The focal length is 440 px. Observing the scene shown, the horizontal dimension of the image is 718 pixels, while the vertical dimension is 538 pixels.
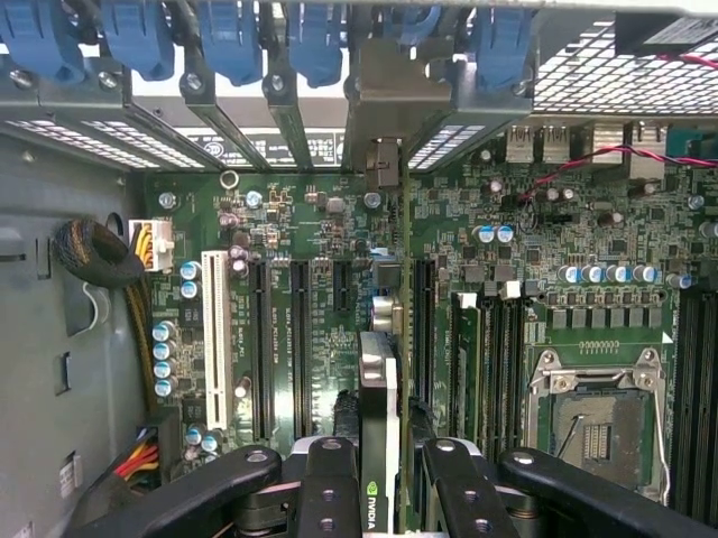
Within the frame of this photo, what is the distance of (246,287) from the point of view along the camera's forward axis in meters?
0.220

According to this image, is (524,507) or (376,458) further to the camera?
(376,458)

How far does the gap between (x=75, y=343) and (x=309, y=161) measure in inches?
4.70

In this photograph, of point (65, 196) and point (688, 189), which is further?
point (688, 189)

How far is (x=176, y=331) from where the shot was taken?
0.219 metres

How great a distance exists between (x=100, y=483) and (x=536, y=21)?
0.701 feet

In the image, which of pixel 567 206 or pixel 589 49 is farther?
pixel 567 206

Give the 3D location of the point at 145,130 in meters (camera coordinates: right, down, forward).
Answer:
(-0.065, -0.044, 0.133)

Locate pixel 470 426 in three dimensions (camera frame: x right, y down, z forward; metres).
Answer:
(0.057, 0.078, 0.224)

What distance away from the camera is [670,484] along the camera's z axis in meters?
0.241

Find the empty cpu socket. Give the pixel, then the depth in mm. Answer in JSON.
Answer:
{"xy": [595, 427], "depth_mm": 235}

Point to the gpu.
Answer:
[378, 381]

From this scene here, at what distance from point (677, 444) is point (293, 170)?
0.253 meters

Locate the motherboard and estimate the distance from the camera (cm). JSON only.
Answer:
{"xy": [325, 224], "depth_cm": 22.1}

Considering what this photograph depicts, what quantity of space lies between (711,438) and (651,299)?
8.4 centimetres

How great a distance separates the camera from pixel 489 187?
219 mm

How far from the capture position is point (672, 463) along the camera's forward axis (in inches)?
9.46

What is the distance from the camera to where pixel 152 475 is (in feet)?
0.653

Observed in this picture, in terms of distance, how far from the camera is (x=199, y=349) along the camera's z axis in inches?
8.72

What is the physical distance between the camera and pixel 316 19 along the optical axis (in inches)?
3.73
